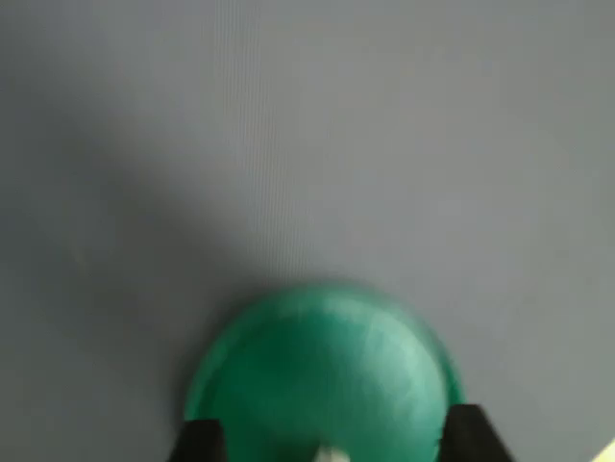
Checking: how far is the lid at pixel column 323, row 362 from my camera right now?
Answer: about 19.4 centimeters
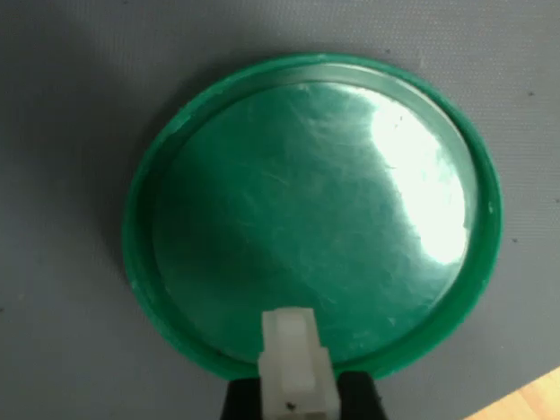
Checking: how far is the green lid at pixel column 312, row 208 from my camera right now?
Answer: about 13.1 centimeters
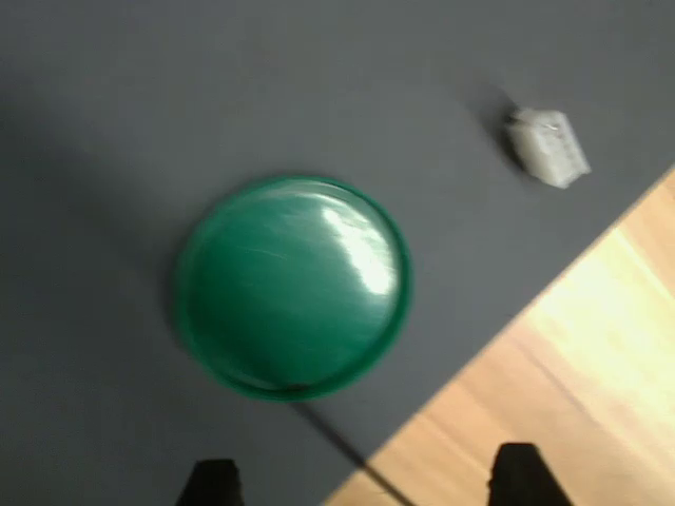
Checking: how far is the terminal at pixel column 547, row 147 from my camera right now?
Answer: about 22.4 centimeters
